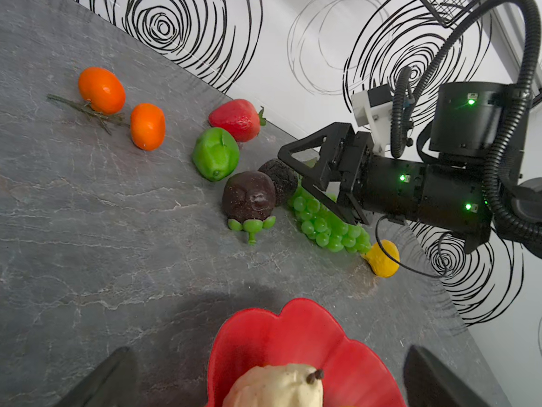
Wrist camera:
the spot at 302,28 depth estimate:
54 cm
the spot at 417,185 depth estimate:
29 cm
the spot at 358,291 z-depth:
47 cm
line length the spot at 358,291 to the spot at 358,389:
18 cm
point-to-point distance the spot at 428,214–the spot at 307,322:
15 cm
